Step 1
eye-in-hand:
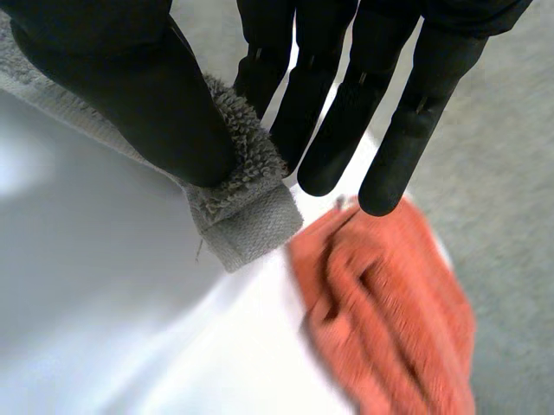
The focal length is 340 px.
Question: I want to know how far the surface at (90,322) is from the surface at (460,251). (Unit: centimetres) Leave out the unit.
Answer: 59.4

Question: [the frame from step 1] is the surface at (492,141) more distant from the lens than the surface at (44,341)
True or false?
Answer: True

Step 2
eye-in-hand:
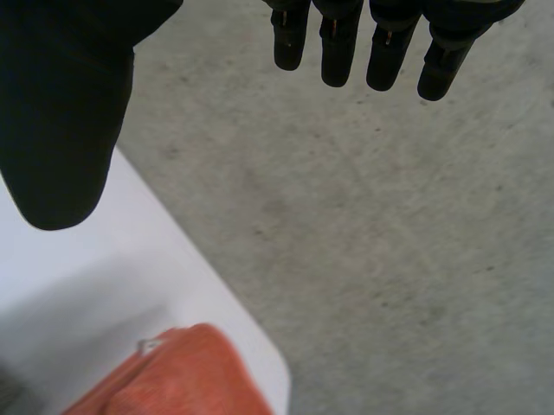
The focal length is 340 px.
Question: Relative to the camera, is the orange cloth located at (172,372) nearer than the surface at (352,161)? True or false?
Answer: True

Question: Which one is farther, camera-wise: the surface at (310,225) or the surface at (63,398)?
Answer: surface at (310,225)

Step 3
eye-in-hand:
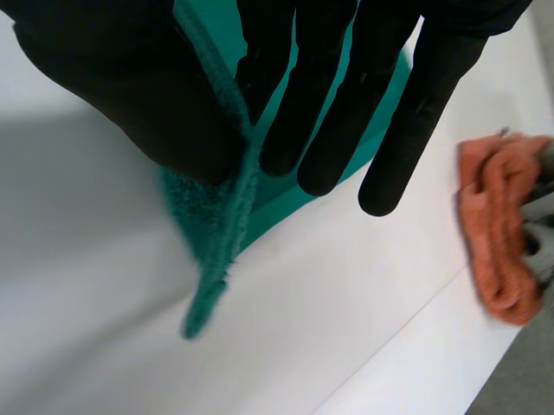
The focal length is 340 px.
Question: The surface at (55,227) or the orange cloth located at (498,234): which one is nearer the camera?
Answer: surface at (55,227)

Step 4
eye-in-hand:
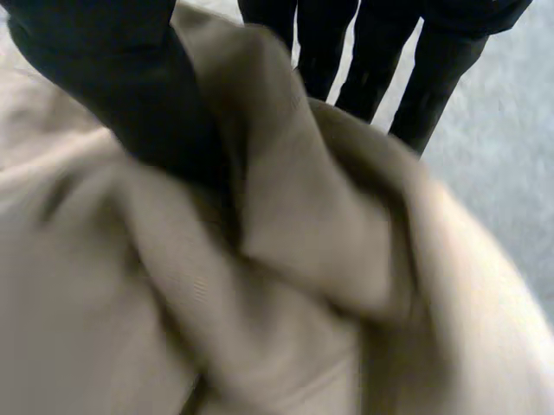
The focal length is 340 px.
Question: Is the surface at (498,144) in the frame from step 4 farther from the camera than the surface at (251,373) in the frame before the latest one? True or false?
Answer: True

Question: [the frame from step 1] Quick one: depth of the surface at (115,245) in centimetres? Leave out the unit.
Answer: 17.4

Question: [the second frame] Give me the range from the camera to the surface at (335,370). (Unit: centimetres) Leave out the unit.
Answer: 62.4

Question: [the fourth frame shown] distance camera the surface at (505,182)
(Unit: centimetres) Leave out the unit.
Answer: 56.9

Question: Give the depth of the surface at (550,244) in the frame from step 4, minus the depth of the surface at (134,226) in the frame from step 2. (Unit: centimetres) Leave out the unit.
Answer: 11.3

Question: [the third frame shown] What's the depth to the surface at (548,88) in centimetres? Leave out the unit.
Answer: 59.8

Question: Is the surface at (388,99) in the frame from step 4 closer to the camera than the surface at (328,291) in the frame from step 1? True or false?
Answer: False

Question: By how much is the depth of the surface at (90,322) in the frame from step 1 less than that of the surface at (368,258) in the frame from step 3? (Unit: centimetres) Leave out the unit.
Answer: 13.9

